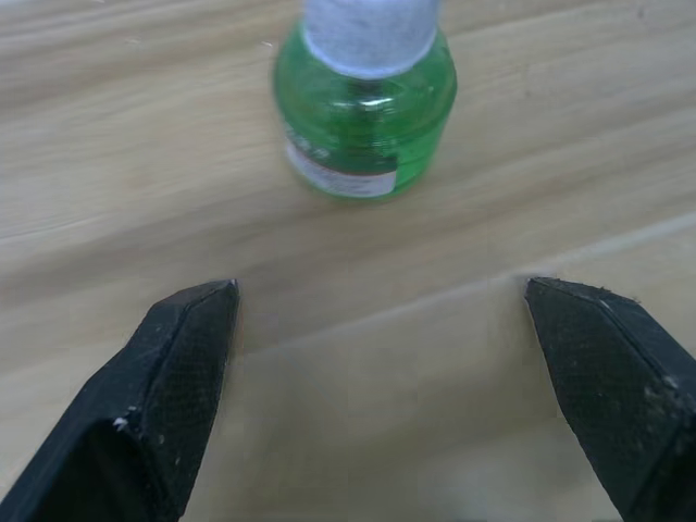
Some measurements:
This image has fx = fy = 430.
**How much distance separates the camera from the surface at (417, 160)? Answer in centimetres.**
10.3 cm.

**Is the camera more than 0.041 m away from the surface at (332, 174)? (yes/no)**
Yes.

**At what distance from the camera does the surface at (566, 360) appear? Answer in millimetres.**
85 mm.

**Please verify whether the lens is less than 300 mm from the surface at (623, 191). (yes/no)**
Yes.

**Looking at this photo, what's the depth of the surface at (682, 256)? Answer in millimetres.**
112 mm.

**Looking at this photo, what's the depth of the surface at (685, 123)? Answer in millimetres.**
124 mm.

